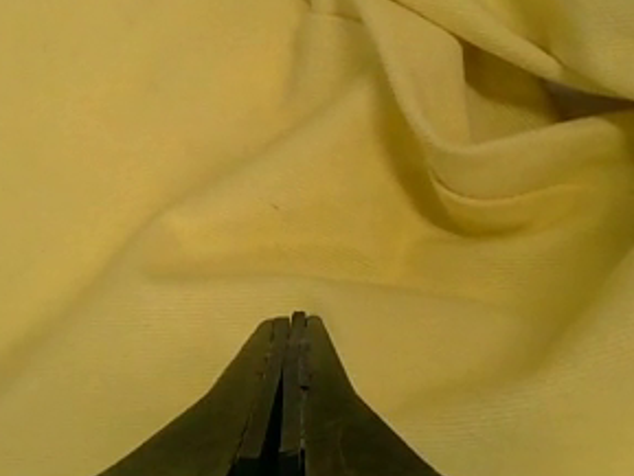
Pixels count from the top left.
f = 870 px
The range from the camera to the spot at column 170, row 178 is 25 cm.
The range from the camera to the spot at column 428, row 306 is 21 cm.
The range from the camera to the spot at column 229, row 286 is 21 cm.
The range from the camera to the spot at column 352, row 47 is 24 cm.
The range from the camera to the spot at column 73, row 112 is 27 cm.
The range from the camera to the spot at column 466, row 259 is 23 cm.
